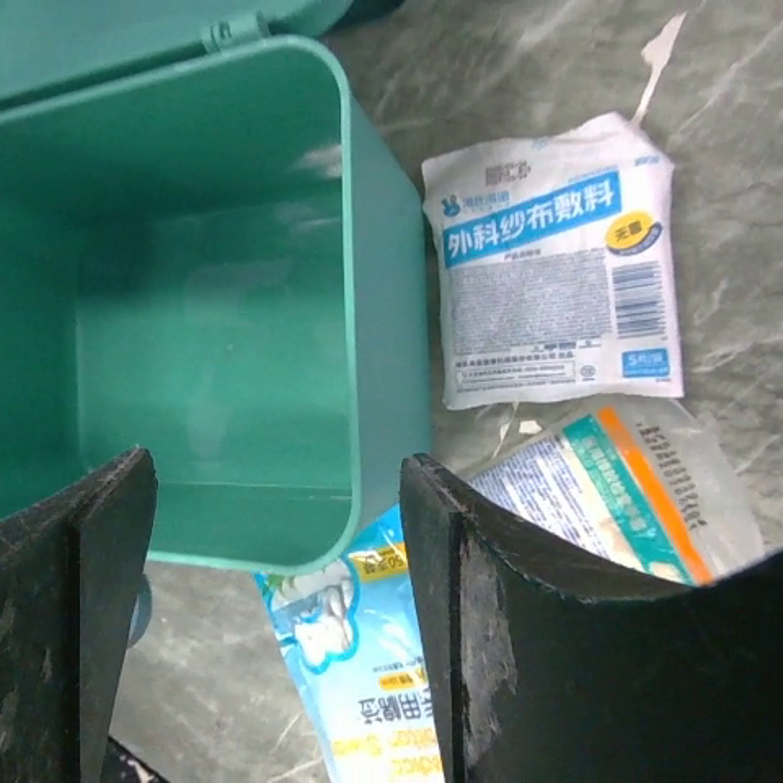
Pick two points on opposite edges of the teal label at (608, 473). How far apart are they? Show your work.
Real size ~ 6.0 cm
Endpoints: (577, 421), (662, 563)
Size in the image = sqrt((662 - 577)**2 + (563 - 421)**2) = 165 px
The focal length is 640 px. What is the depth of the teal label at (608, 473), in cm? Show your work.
Distance = focal length * real size / size in the image = 640 * 6.0 / 165 = 23.3 cm
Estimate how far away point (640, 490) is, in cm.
24.0
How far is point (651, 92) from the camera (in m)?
0.259
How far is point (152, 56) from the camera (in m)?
0.207
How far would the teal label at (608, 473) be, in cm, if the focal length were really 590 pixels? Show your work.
Distance = focal length * real size / size in the image = 590 * 6.0 / 165 = 21.5 cm
